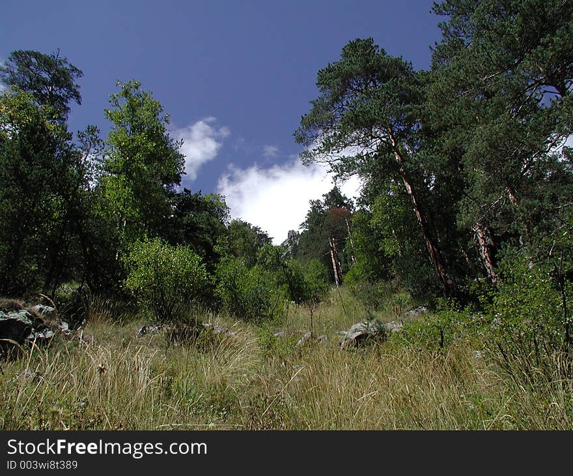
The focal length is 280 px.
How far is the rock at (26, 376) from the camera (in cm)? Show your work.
Endpoints: (12, 377), (42, 376)
Physical span ≈ 31.1 cm
Apparent span = √((42 - 12)² + (377 - 376)²) = 30 px
Depth = focal length · physical span / apparent span = 280 · 31.1 / 30 = 290.3 cm
